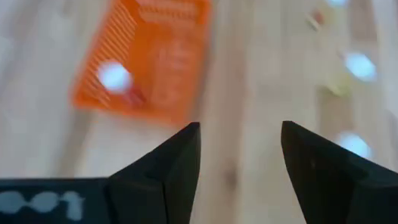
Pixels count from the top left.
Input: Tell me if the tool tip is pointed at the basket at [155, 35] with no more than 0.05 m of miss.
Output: No.
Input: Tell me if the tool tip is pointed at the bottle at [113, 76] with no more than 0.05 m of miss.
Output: No.
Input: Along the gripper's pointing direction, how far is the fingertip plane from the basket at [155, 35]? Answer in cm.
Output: 23.2
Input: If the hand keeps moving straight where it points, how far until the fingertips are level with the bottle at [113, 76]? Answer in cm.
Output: 12.7
